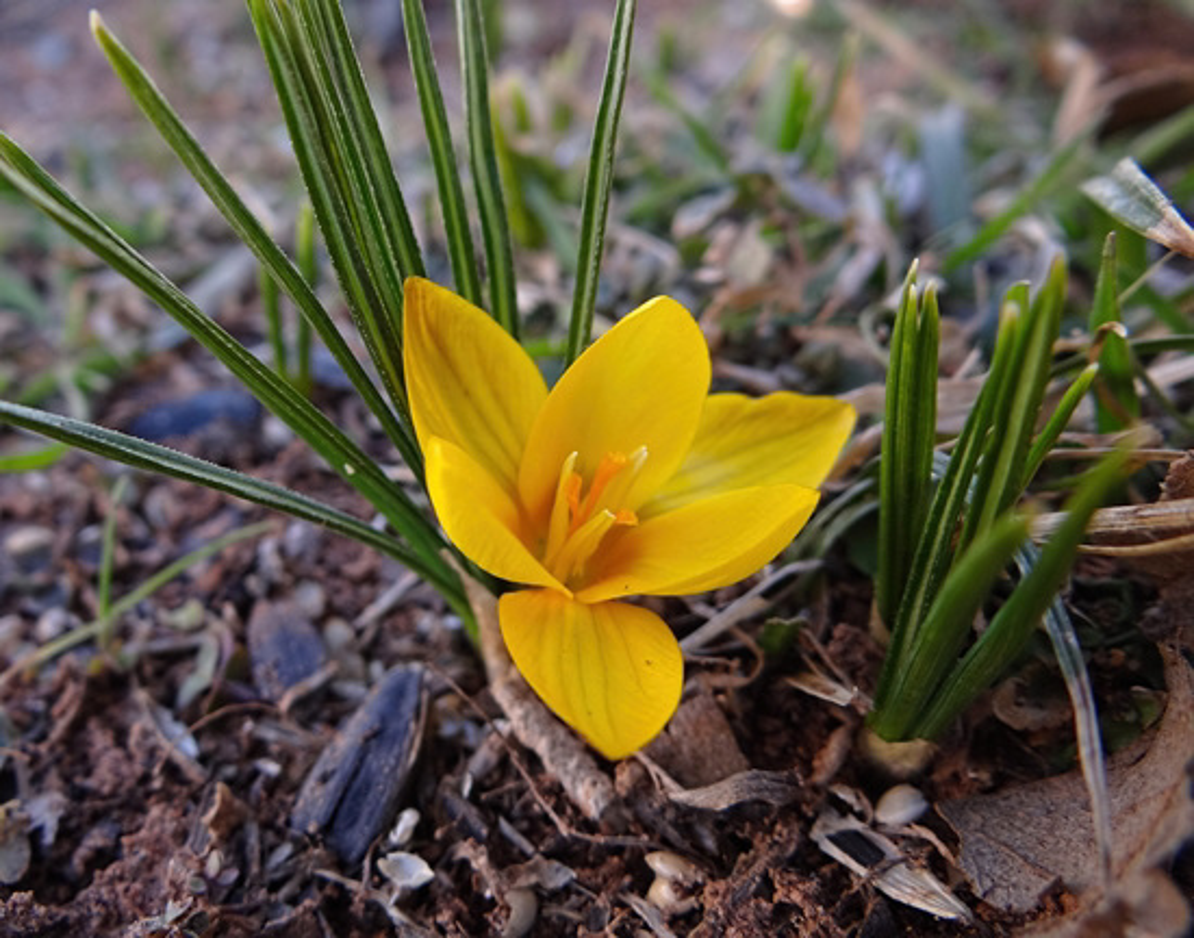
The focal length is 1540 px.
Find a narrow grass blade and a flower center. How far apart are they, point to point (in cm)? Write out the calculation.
Narrow grass blade: pixel (248, 231), depth ≈ 14.0 cm
Flower center: pixel (589, 511), depth ≈ 15.1 cm
Gap in the image plane ≈ 4.0 cm
Depth gap = 15.1 − 14.0 = 1.1 cm
Distance = √(gap in the image plane² + depth gap²) = √(4.0² + 1.1²) = 4.1 cm
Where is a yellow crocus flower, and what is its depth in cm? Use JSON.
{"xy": [604, 491], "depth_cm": 15.2}
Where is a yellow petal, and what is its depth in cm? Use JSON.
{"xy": [700, 543], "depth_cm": 14.8}
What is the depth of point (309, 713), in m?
0.18
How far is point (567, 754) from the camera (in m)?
0.16
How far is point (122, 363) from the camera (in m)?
0.23
